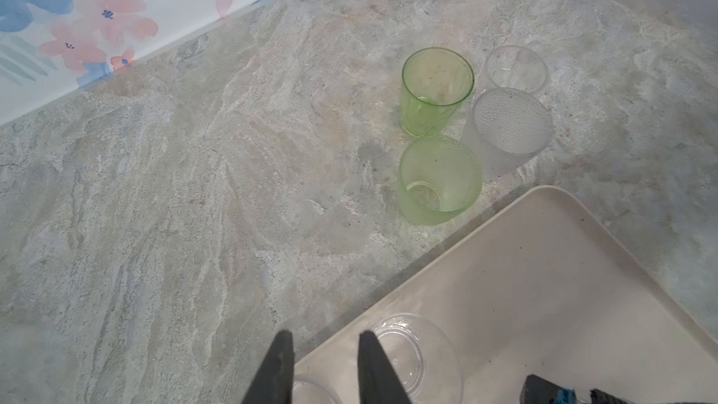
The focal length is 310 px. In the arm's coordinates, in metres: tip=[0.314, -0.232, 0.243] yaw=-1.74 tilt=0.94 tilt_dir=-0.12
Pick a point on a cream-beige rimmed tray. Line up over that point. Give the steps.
Cream-beige rimmed tray: at (542, 301)
Going straight down, the gripper lands at: (343, 342)
Gap right in the picture ~ 0.196 m
Gap up in the picture ~ 0.031 m
Picture right, in the arm's axes = (cos(yaw), sin(yaw)) = (cos(-1.74), sin(-1.74)) = (-0.168, -0.986)
Picture up, in the arm's axes = (-sin(yaw), cos(yaw)) = (0.986, -0.168)
Move = gap right * picture right + gap up * picture up = 0.196 * (-0.168, -0.986) + 0.031 * (0.986, -0.168) = (-0.002, -0.198) m
Target = tip + move = (0.314, -0.232) + (-0.002, -0.198) = (0.312, -0.430) m
Distance to move = sqrt((-0.002)**2 + (-0.198)**2) = 0.198 m
Lined up before moving (within 0.02 m)? 0.198 >= 0.02, so no
